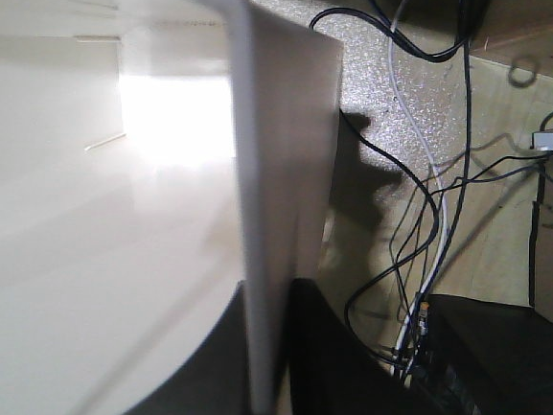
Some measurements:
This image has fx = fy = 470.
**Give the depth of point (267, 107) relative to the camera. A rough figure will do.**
9 cm

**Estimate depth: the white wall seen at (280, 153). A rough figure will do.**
11 cm

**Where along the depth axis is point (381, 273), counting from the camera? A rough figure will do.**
84 cm

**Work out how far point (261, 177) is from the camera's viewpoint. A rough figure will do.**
9 cm

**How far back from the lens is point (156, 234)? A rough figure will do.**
38 cm

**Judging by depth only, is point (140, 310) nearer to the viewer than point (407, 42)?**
yes

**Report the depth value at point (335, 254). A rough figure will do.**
84 cm

